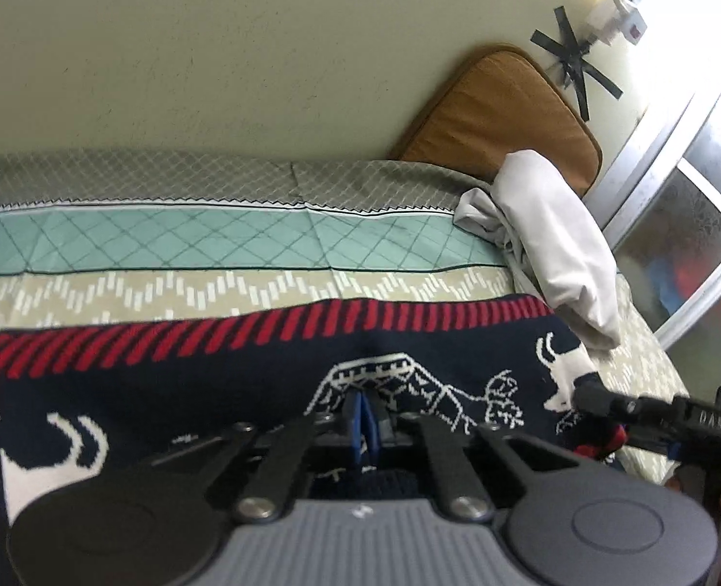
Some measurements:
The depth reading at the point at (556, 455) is 0.073m.
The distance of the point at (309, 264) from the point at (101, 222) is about 0.167m.
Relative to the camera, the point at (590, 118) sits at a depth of 0.449m.
